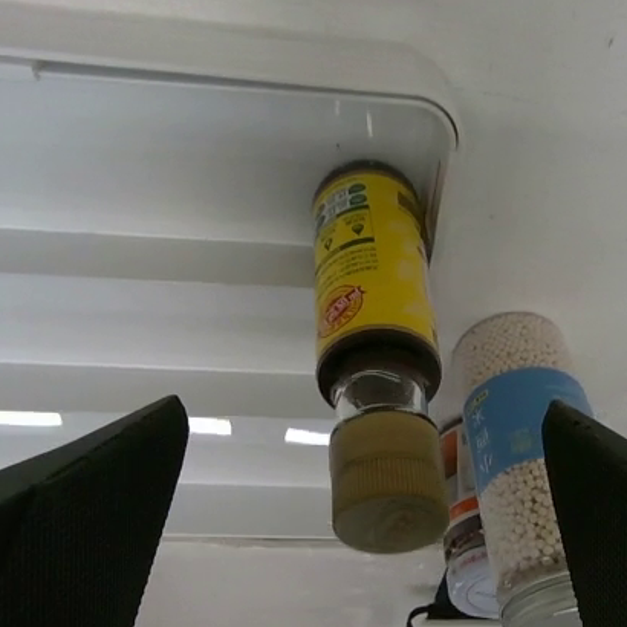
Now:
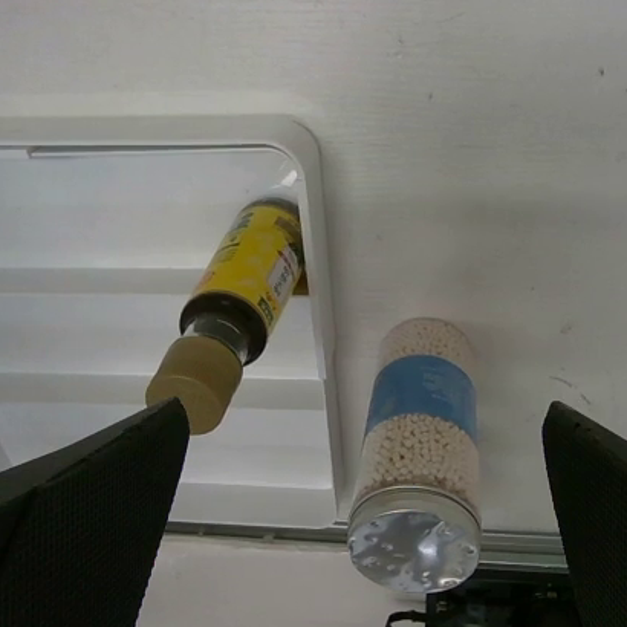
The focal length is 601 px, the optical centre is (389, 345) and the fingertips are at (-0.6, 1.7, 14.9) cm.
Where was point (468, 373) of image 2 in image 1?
[580, 387]
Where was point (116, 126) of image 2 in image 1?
[157, 33]
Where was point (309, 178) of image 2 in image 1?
[454, 144]
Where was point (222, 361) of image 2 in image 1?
[427, 446]
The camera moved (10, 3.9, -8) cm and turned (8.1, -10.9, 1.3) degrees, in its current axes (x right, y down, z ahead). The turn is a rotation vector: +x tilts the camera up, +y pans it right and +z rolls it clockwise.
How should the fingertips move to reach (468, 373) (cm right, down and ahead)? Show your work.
Match in image 1: (580, 387)
Lens distortion: small
With the camera's turn undone = (580, 387) rotated by (-8.1, 10.9, -1.3) degrees = (724, 475)
Disparity in x = 724 − 468 = 256 px
Pixels from centre = 724 − 389 = 335 px
Depth = (focal length × move right − pixels from centre × move ahead) ÷ disparity = (601 × 10 − 335 × (-8)) ÷ 256 = (6010 − (-2680)) ÷ 256 = 8690 ÷ 256 = 33.9 cm
Right of the camera = (x − centre x) × depth ÷ focal length = (468 − 389) × 33.9 ÷ 601 = 4.5 cm
Down from the camera = (y − centre y) × depth ÷ focal length = (373 − 345) × 33.9 ÷ 601 = 1.6 cm
Offset = (right, down, depth) − fingertips = (4.5, 1.6, 33.9) − (-0.6, 1.7, 14.9) = (5.1, -0.1, 19.0) cm
Between the fingers? no
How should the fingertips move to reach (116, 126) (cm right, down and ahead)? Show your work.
Match in image 1: (157, 33)
Lens distortion: small
With the camera's turn undone = (157, 33) rotated by (-8.1, 10.9, -1.3) degrees = (285, 150)
Disparity in x = 285 − 116 = 169 px
Pixels from centre = 285 − 389 = -104 px
Depth = (focal length × move right − pixels from centre × move ahead) ÷ disparity = (601 × 10 − (-104) × (-8)) ÷ 169 = (6010 − 832) ÷ 169 = 5178 ÷ 169 = 30.6 cm
Right of the camera ≈ -14.1 cm
Down from the camera ≈ -11.3 cm
Offset = (right, down, depth) − fingertips = (-14.1, -11.3, 30.6) − (-0.6, 1.7, 14.9) = (-13.5, -13.0, 15.7) cm
Between the fingers? no
